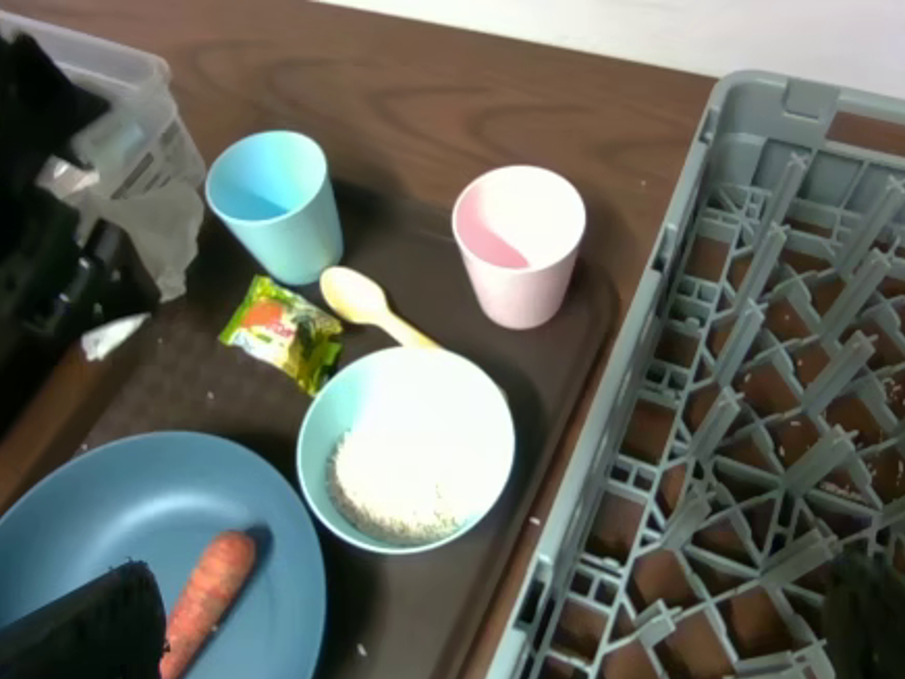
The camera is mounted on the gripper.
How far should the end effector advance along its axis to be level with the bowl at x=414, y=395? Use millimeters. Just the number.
295
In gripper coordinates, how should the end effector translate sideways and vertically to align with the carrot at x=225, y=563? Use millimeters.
left by 141 and down by 178
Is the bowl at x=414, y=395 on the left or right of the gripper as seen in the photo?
left
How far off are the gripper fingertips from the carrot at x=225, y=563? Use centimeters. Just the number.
31.5
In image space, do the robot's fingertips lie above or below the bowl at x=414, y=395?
below
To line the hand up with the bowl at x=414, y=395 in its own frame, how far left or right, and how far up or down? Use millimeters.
left by 41 and down by 113
